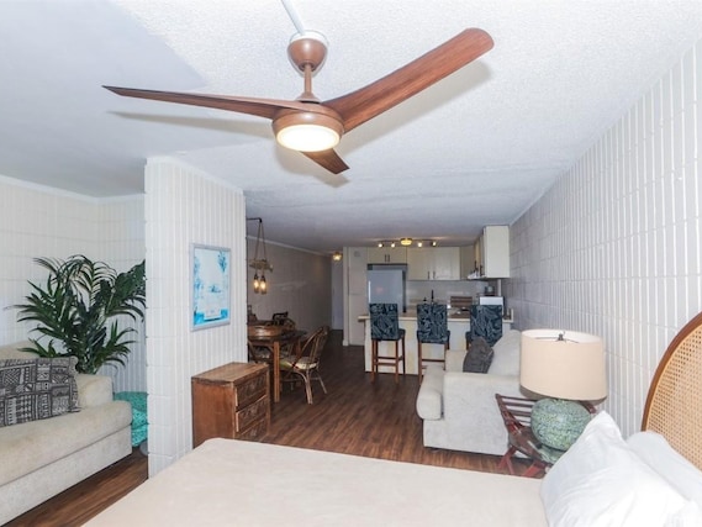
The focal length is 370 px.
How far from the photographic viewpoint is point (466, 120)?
2.04 m

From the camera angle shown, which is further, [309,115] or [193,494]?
[193,494]

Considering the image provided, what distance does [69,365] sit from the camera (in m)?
2.84

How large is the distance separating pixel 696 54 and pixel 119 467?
4.27m

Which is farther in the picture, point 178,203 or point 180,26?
point 178,203

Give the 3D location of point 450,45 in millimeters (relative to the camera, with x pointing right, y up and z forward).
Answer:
(288, 632, 1065)

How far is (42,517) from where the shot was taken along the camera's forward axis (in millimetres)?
2265

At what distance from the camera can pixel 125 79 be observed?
1.61 meters

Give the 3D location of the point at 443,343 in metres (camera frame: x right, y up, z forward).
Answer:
(1.29, -1.12, 5.13)

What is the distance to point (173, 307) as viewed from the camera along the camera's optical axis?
2732mm

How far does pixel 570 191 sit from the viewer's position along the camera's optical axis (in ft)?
9.27

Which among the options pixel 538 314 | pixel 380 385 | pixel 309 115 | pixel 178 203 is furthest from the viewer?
pixel 380 385

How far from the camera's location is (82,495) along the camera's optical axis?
2508mm

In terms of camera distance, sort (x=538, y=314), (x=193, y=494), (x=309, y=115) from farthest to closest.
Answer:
(x=538, y=314), (x=193, y=494), (x=309, y=115)

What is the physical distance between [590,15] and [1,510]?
12.2 ft

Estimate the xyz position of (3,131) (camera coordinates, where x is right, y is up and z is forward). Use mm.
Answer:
(-2111, 800, 2169)

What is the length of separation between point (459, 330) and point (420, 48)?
5078mm

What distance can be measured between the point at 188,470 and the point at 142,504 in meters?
0.26

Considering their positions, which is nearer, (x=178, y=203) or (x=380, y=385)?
(x=178, y=203)

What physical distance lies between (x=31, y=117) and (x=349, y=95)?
1934mm

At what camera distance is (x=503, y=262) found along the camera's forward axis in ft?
17.7

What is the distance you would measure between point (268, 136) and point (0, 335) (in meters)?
2.96

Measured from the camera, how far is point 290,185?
3.36m
